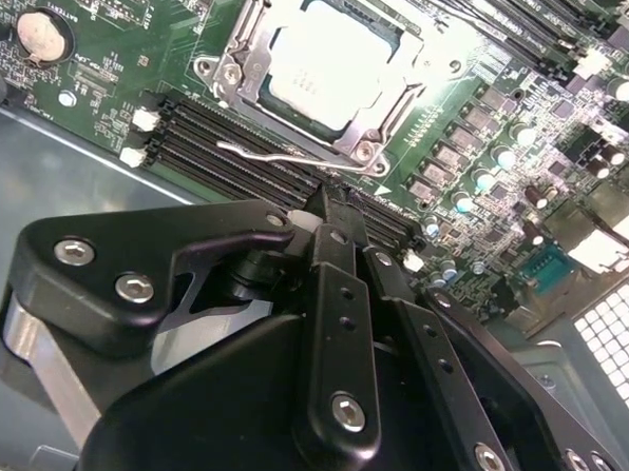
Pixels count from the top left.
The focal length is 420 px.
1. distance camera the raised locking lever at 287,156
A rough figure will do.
0.20 metres
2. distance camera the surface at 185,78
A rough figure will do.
0.19 metres
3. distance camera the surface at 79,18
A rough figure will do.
0.17 metres
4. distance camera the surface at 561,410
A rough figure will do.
0.09 metres
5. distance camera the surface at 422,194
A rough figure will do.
0.21 metres
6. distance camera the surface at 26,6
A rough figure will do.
0.17 metres
